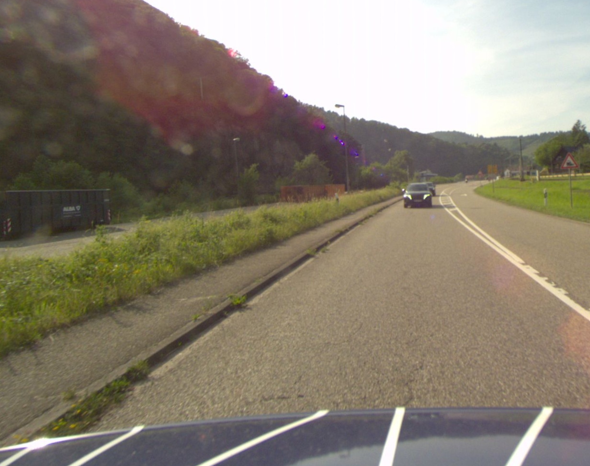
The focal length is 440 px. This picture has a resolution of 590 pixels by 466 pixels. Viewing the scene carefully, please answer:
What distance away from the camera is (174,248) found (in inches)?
331

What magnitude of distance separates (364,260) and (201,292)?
12.4ft

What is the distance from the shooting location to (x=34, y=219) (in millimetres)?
28373

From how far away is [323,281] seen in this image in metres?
7.99

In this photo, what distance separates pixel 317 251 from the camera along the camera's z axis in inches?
429

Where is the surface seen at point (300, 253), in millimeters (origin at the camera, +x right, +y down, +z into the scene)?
(277, 463, 10929)

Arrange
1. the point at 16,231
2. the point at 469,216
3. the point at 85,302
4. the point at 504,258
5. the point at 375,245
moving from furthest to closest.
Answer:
the point at 16,231 → the point at 469,216 → the point at 375,245 → the point at 504,258 → the point at 85,302

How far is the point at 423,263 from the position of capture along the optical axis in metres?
9.06

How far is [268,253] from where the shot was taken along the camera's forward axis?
1106cm

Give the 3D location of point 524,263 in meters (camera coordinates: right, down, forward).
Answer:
(4.75, 0.66, 8.23)

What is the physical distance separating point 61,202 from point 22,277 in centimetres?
2387

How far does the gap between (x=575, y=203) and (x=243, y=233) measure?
19.3 metres

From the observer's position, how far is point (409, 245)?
1169 centimetres

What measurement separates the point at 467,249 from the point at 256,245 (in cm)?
521

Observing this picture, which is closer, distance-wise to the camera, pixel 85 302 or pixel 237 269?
pixel 85 302

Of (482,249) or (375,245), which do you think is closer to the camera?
(482,249)

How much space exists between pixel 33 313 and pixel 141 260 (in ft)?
10.1

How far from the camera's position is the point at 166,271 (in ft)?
26.9

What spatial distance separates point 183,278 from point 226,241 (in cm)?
261

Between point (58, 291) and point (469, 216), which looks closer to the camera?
point (58, 291)

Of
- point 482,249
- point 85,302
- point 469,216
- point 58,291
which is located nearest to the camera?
point 85,302

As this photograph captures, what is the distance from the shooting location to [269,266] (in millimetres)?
9414

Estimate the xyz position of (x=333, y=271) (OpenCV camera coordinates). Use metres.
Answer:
(0.88, 0.75, 8.89)
